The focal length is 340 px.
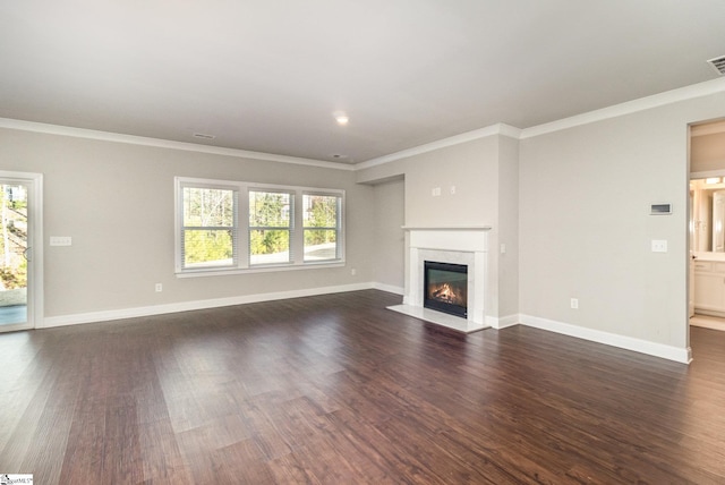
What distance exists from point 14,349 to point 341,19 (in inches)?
193

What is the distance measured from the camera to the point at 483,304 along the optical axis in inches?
189

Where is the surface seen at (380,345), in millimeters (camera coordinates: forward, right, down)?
(3975, 207, 1206)

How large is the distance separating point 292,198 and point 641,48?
18.0 ft

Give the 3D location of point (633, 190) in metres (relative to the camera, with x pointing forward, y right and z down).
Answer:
(3.83, 3.08, -0.59)

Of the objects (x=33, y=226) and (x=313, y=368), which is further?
(x=33, y=226)

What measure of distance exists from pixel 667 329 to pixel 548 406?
6.92 ft

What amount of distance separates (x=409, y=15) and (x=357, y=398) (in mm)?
2837

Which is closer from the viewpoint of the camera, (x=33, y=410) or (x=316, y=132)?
(x=33, y=410)

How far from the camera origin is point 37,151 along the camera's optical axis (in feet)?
15.1

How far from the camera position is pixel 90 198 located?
4.93 meters

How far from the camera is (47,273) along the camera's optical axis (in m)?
4.67

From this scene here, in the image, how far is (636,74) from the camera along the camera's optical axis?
10.3 ft

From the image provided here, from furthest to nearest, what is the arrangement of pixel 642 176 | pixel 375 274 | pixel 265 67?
pixel 375 274 → pixel 642 176 → pixel 265 67

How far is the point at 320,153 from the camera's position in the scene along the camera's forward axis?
6336mm

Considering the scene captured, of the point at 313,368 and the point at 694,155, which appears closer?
the point at 313,368

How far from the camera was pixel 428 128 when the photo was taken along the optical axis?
4824 millimetres

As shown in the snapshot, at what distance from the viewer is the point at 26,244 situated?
458 cm

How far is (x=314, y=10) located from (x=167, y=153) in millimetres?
4319

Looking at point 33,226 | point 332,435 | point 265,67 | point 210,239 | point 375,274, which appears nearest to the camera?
point 332,435

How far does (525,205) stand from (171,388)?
4.79 meters

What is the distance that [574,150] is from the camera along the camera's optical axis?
4332 millimetres

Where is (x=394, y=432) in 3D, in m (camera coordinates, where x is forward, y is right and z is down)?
(2.25, 0.22, 1.26)
